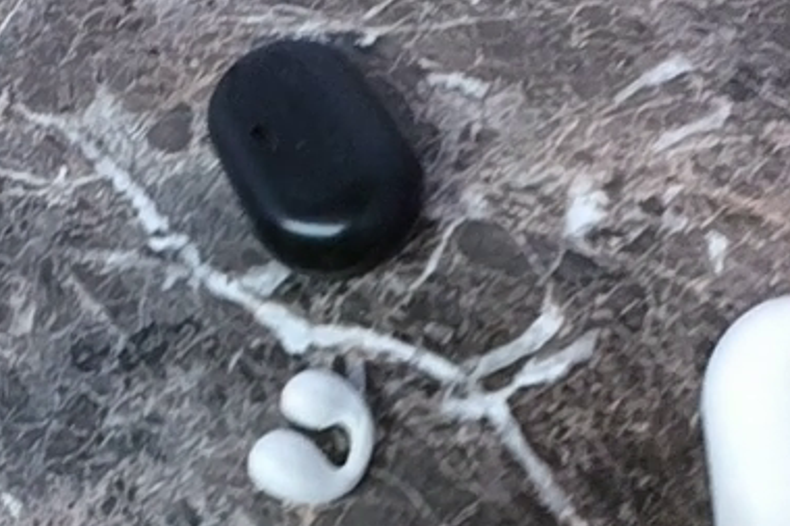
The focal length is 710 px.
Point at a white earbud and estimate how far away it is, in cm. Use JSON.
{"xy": [290, 470], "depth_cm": 13.9}
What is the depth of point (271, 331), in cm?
16.3
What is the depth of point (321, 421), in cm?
14.4
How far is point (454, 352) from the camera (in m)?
0.15
